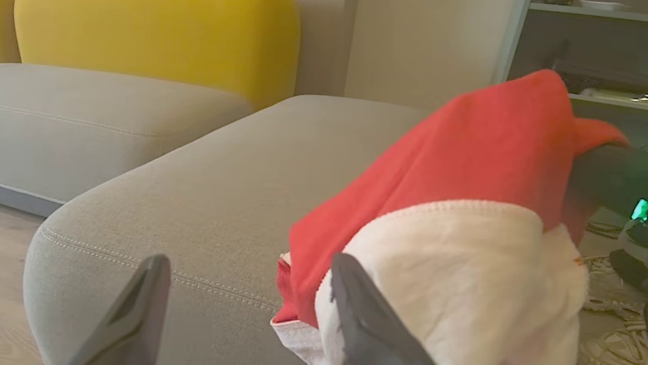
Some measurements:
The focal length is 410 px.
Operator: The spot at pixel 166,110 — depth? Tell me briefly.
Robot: Depth: 99.2 cm.
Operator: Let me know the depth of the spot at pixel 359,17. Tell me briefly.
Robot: It's about 167.2 cm away.
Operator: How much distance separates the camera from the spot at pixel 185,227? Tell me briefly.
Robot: 46.8 cm, roughly.
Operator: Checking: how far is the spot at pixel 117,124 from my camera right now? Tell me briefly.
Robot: Around 89.3 cm.
